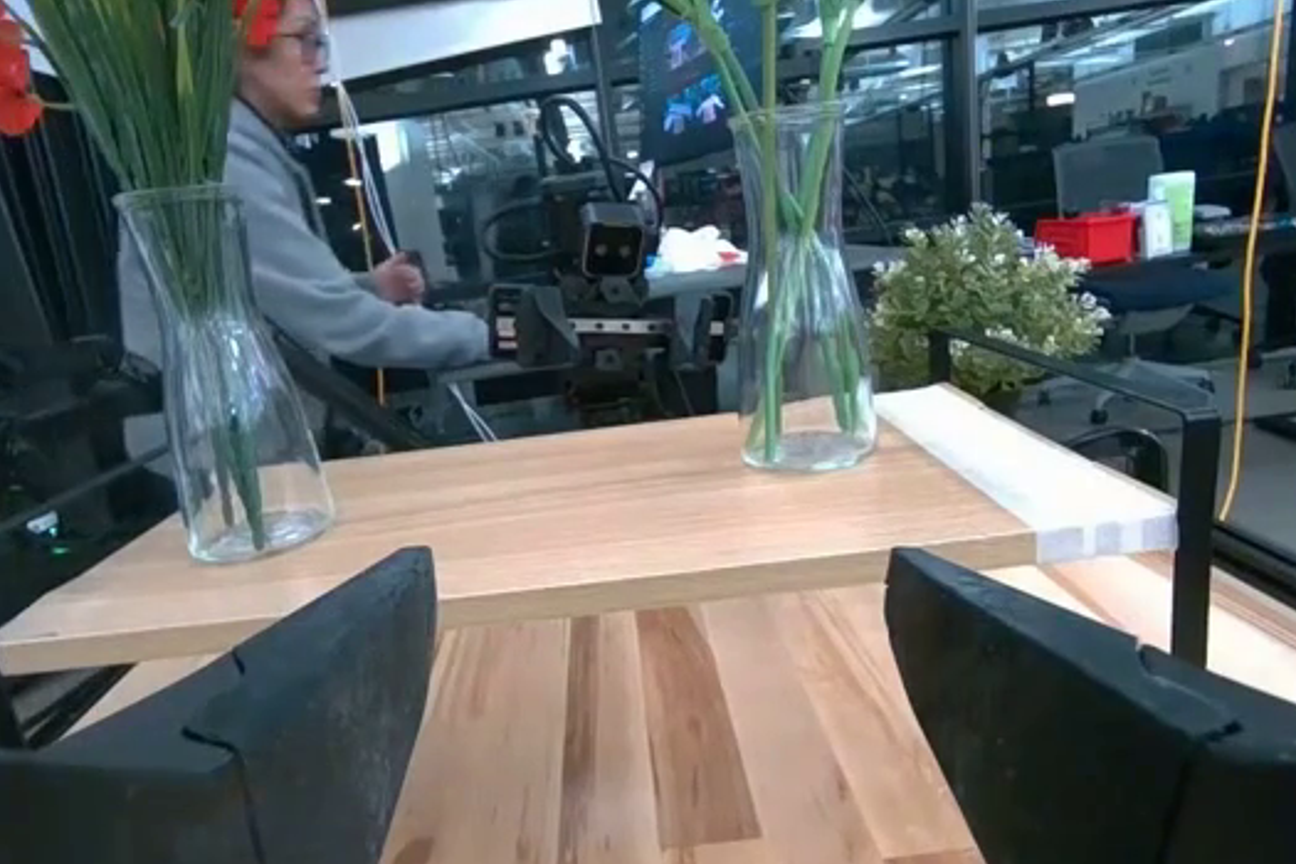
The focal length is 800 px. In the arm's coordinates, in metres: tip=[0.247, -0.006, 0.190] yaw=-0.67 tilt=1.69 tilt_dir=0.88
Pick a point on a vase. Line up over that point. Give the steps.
Vase: at (805, 364)
Going straight down, the gripper lands: below the image
Gap right in the image ≈ 0.073 m
Gap up in the image ≈ 0.221 m
Image right, in the arm's axes = (cos(yaw), sin(yaw)) = (cos(-0.67), sin(-0.67)) = (0.784, -0.621)
Image up, in the arm's axes = (-sin(yaw), cos(yaw)) = (0.621, 0.784)
Move = gap right × image right + gap up × image up = 0.073 × (0.784, -0.621) + 0.221 × (0.621, 0.784) = (0.194, 0.128) m
New position = tip + move = (0.247, -0.006) + (0.194, 0.128) = (0.441, 0.122) m
Length of the move = √(0.194² + 0.128²) = 0.232 m
Already lined up (within 0.02 m)? 0.232 ≥ 0.02, so no
